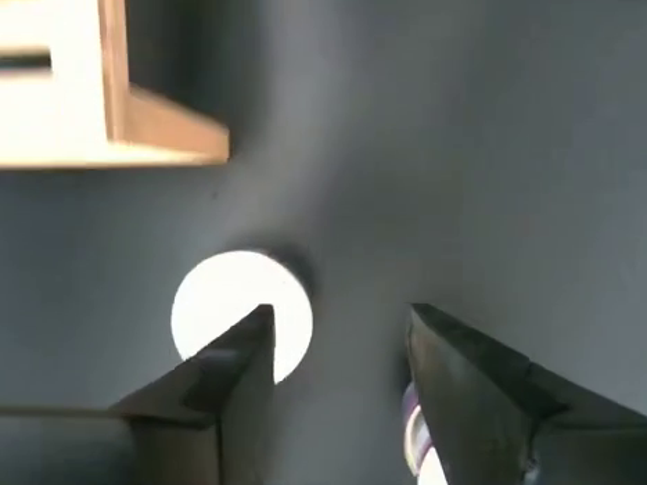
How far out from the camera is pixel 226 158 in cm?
29.1

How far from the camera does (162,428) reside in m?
0.039

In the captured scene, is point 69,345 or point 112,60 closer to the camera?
point 112,60

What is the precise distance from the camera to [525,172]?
0.989 ft

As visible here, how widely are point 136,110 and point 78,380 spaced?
0.259 metres

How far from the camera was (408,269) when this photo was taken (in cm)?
31.1

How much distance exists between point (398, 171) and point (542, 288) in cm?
12.6

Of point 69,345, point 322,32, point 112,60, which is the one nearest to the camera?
point 112,60

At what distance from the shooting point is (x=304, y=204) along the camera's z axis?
0.304m

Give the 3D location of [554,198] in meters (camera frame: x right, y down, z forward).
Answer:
(0.150, -0.028, 0.304)

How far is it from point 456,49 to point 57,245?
303 millimetres

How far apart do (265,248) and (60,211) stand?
14.9 cm

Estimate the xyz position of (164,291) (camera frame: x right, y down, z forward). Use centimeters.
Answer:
(-11.5, 3.5, 31.4)

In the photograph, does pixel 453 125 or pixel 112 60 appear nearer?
pixel 112 60

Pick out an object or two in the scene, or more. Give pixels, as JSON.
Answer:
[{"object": "white-lidded can", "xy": [241, 315]}]

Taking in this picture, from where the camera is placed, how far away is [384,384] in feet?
1.067

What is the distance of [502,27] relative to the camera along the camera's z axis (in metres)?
0.288

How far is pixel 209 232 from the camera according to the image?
30.8 centimetres
